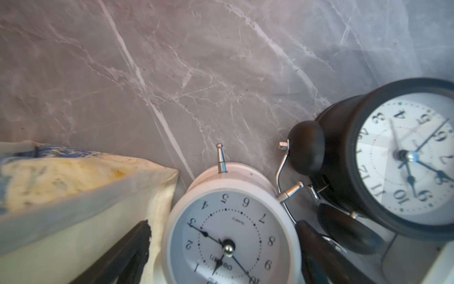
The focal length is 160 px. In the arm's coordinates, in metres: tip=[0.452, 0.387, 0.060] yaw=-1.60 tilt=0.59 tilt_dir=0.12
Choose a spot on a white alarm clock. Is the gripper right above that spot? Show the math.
White alarm clock: pixel (231, 240)
Spot straight below the gripper: (223, 229)
Offset right in the picture ≈ 0.005 m
Offset up in the picture ≈ -0.004 m
Picture right, in the arm's axes = (cos(yaw), sin(yaw)) = (cos(-1.60), sin(-1.60)) = (-0.029, -1.000)
Picture up, in the arm's axes = (-sin(yaw), cos(yaw)) = (1.000, -0.029)
Move = offset right × picture right + offset up × picture up = 0.005 × (-0.029, -1.000) + (-0.004) × (1.000, -0.029) = (-0.004, -0.005) m
Goal = tip + move = (0.452, 0.387) + (-0.004, -0.005) = (0.448, 0.382) m
Distance to move = √((-0.004)² + (-0.005)²) = 0.006 m
Lined up (within 0.02 m)? 0.006 < 0.02, so yes
